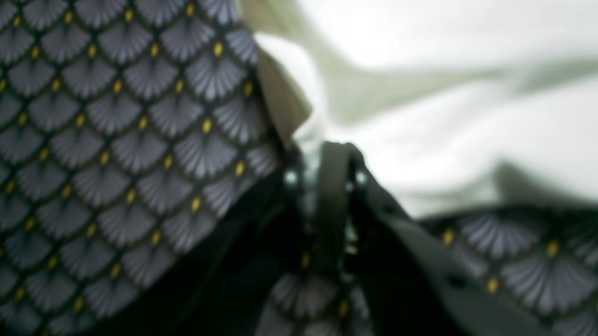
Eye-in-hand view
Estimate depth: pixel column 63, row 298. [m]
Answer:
It's about 0.167 m away.
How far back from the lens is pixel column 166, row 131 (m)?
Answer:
It's about 0.162 m away.
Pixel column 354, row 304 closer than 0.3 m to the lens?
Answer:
yep
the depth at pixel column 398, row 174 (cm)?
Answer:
It's roughly 12.0 cm from the lens.
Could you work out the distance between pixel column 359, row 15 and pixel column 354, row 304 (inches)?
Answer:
Approximately 4.8 in.
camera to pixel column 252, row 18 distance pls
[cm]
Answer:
14.9 cm, roughly.
